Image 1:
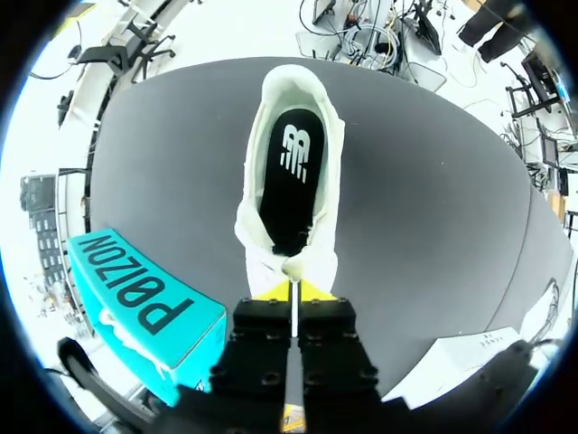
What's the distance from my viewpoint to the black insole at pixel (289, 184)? 18.7 cm
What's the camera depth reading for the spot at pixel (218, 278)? 27.4 cm
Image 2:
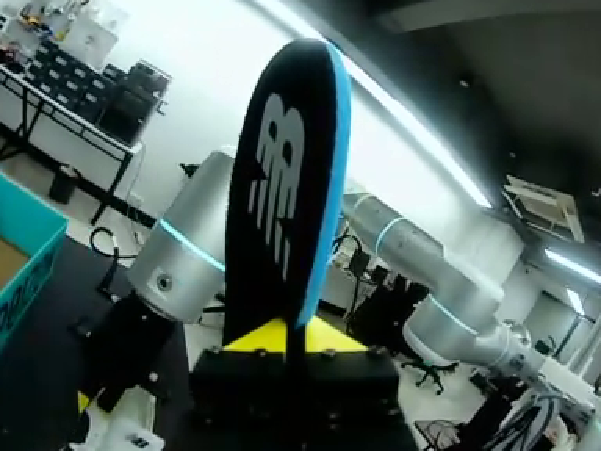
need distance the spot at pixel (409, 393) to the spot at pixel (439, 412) 46.5 cm
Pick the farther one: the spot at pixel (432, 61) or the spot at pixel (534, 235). the spot at pixel (534, 235)
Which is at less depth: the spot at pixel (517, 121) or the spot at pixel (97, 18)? the spot at pixel (97, 18)
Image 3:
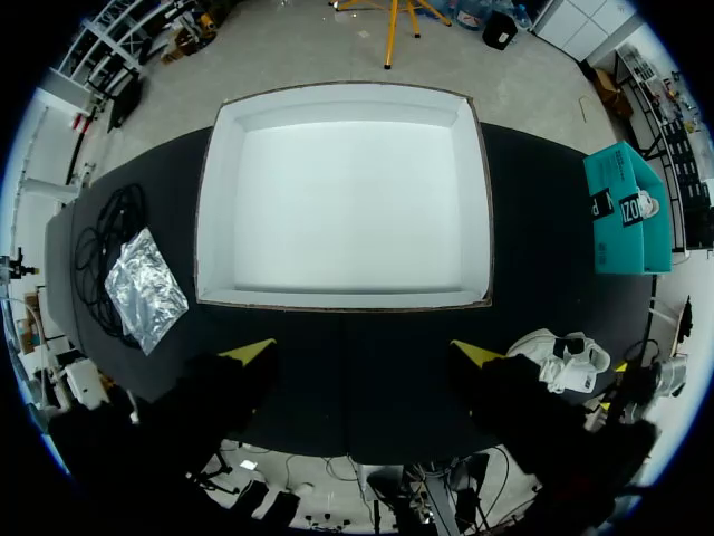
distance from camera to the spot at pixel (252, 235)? 35.1 cm
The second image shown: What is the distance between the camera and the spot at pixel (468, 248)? 483.0 cm
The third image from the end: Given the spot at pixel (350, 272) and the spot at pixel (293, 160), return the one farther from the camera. the spot at pixel (350, 272)
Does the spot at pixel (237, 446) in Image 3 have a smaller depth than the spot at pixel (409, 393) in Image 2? yes
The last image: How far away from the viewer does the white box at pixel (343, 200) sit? 34.8 cm
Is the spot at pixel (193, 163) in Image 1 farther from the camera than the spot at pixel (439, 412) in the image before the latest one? no
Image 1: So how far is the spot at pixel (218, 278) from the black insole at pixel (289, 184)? 19.4 cm
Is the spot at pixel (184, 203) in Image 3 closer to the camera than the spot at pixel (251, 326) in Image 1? no
